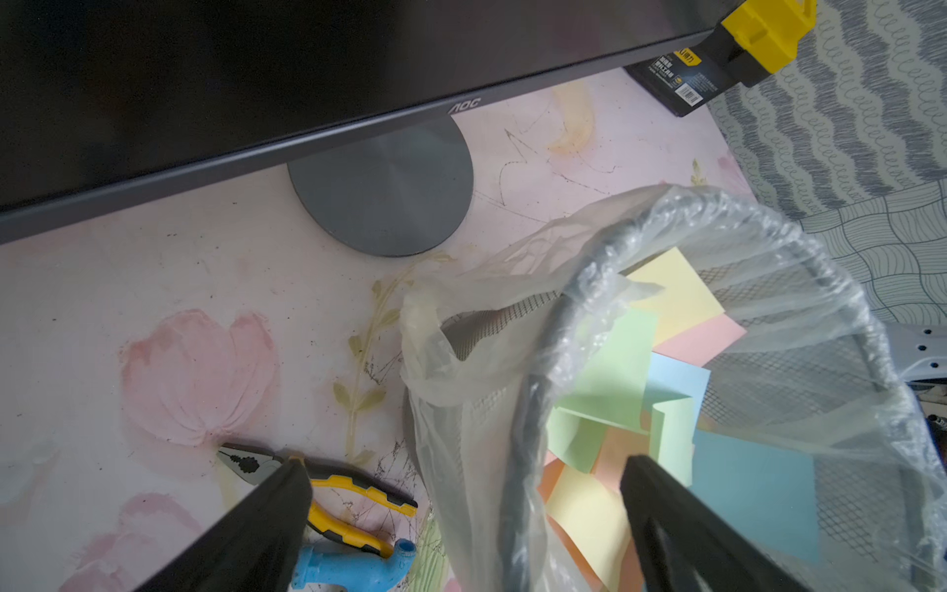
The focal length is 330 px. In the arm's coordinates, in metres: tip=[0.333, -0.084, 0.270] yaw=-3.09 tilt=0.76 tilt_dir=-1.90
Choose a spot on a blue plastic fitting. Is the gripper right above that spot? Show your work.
Blue plastic fitting: at (360, 572)
Spot straight below the gripper: (426, 440)
Error right in the image ≈ -0.013 m
Error up in the image ≈ -0.123 m
Image right, in the arm's axes = (cos(yaw), sin(yaw)) = (cos(-3.09), sin(-3.09)) = (-0.999, -0.052)
Image up, in the arm's axes = (-sin(yaw), cos(yaw)) = (0.052, -0.999)
Move = error right * image right + error up * image up = -0.013 * (-0.999, -0.052) + (-0.123) * (0.052, -0.999) = (0.007, 0.124) m
Target = tip + move = (0.333, -0.084) + (0.007, 0.124) = (0.340, 0.040) m
Length of the move = sqrt(0.007^2 + 0.124^2) = 0.124 m
Lined up (within 0.02 m)? 0.124 >= 0.02, so no
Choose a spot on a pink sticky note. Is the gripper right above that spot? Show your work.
Pink sticky note: at (695, 346)
Spot straight below the gripper: (426, 440)
Error right in the image ≈ 0.170 m
Error up in the image ≈ 0.040 m
Image right, in the arm's axes = (cos(yaw), sin(yaw)) = (cos(-3.09), sin(-3.09)) = (-0.999, -0.052)
Image up, in the arm's axes = (-sin(yaw), cos(yaw)) = (0.052, -0.999)
Move = error right * image right + error up * image up = 0.170 * (-0.999, -0.052) + 0.040 * (0.052, -0.999) = (-0.168, -0.049) m
Target = tip + move = (0.333, -0.084) + (-0.168, -0.049) = (0.165, -0.133) m
Length of the move = sqrt((-0.168)^2 + (-0.049)^2) = 0.175 m
Lined up (within 0.02 m)? 0.175 >= 0.02, so no
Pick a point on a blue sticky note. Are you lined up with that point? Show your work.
Blue sticky note: at (754, 482)
Spot straight below the gripper: (426, 440)
Error right in the image ≈ 0.196 m
Error up in the image ≈ -0.033 m
Image right, in the arm's axes = (cos(yaw), sin(yaw)) = (cos(-3.09), sin(-3.09)) = (-0.999, -0.052)
Image up, in the arm's axes = (-sin(yaw), cos(yaw)) = (0.052, -0.999)
Move = error right * image right + error up * image up = 0.196 * (-0.999, -0.052) + (-0.033) * (0.052, -0.999) = (-0.198, 0.023) m
Target = tip + move = (0.333, -0.084) + (-0.198, 0.023) = (0.135, -0.061) m
Length of the move = sqrt((-0.198)^2 + 0.023^2) = 0.199 m
Lined up (within 0.02 m)? 0.199 >= 0.02, so no
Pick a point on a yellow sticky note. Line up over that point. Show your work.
Yellow sticky note: at (685, 305)
Spot straight below the gripper: (426, 440)
Error right in the image ≈ 0.149 m
Error up in the image ≈ 0.061 m
Image right, in the arm's axes = (cos(yaw), sin(yaw)) = (cos(-3.09), sin(-3.09)) = (-0.999, -0.052)
Image up, in the arm's axes = (-sin(yaw), cos(yaw)) = (0.052, -0.999)
Move = error right * image right + error up * image up = 0.149 * (-0.999, -0.052) + 0.061 * (0.052, -0.999) = (-0.146, -0.069) m
Target = tip + move = (0.333, -0.084) + (-0.146, -0.069) = (0.187, -0.153) m
Length of the move = sqrt((-0.146)^2 + (-0.069)^2) = 0.161 m
Lined up to begin with (within 0.02 m)? 0.161 >= 0.02, so no
